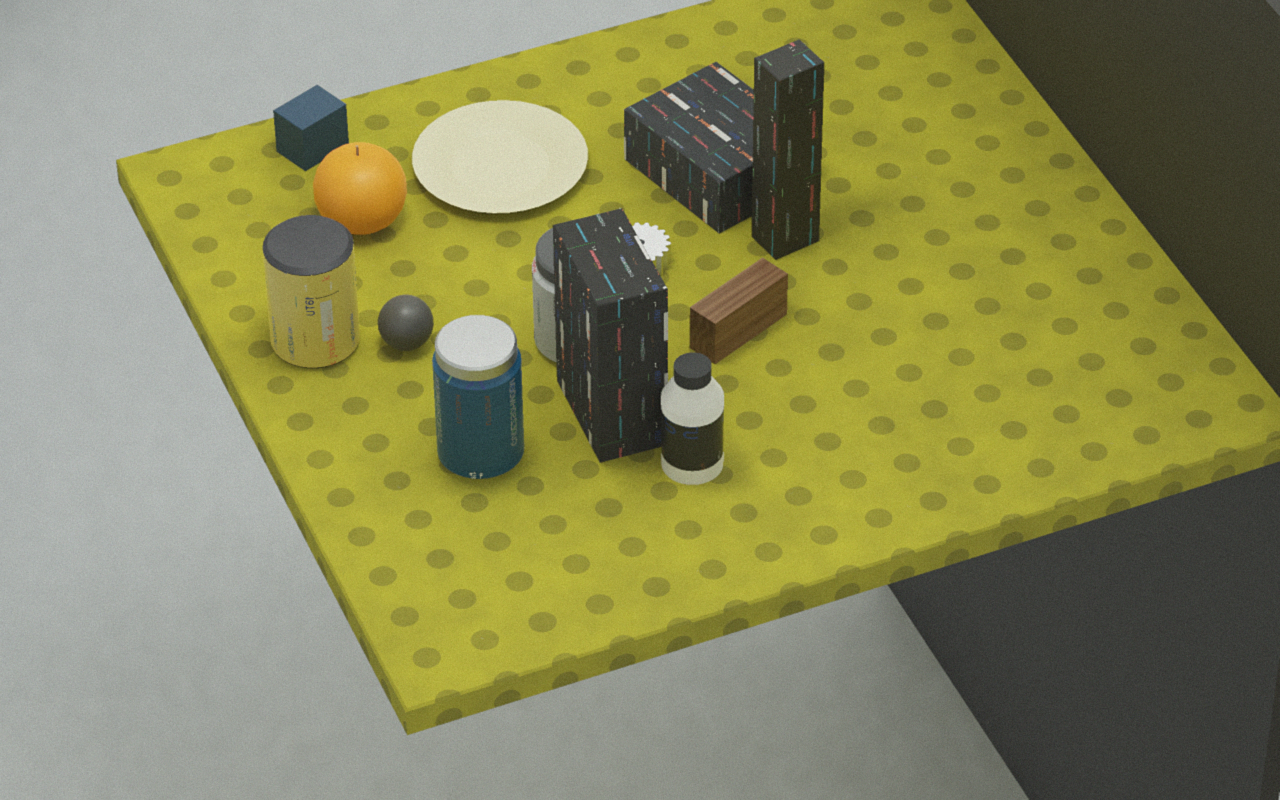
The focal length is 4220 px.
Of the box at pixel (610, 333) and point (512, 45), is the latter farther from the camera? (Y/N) Y.
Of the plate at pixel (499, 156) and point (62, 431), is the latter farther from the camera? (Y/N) Y.
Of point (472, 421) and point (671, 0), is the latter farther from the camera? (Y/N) Y.
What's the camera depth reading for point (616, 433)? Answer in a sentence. That's 3.38 m.
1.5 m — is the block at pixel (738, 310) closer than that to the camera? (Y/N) N.
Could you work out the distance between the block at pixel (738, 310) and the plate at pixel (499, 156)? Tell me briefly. Roughly 0.32 m in a straight line.
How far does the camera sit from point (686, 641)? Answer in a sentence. Its depth is about 3.28 m.
